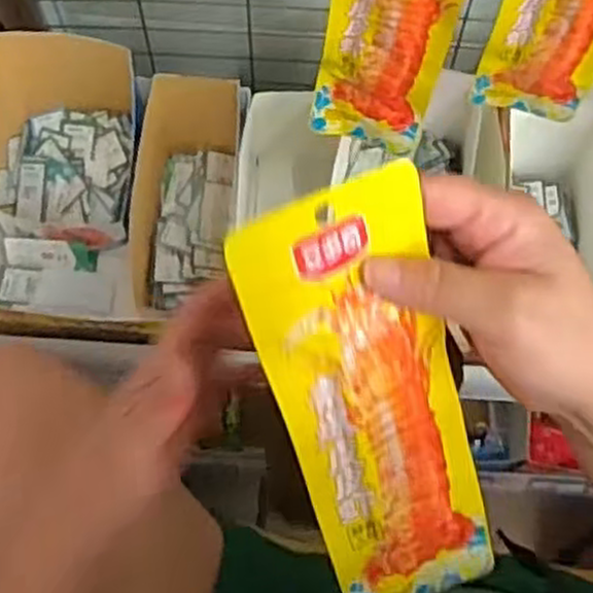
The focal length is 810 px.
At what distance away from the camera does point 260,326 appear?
0.946 ft

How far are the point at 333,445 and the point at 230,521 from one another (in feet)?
1.058

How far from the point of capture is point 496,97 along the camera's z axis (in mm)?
557

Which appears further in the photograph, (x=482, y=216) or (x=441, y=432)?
(x=441, y=432)

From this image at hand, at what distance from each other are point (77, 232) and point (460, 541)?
436 mm

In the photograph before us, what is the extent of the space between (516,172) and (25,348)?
46.7cm

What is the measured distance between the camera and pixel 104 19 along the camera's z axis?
0.776 m

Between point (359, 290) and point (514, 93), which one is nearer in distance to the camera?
point (359, 290)

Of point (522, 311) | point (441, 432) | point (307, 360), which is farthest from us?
point (441, 432)

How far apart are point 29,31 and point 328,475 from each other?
507mm

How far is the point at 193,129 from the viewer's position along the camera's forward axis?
76.3cm

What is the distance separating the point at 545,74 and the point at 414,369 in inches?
11.10

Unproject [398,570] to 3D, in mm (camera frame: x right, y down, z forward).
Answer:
(47, 123, 384)

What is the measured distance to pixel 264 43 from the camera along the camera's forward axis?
2.369 ft

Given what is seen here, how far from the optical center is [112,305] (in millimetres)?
709

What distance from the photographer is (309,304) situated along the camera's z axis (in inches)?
11.53

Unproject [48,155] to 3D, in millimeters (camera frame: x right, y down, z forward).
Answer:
(-216, -126, 702)

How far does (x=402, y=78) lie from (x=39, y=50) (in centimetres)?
35.3

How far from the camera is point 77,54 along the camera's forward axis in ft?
2.338

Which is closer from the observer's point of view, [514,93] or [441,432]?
[441,432]

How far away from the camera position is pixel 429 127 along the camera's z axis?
69.6 centimetres

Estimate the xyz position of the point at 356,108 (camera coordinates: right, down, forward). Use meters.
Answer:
(0.040, -0.127, 0.525)

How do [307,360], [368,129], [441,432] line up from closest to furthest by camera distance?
[307,360]
[441,432]
[368,129]
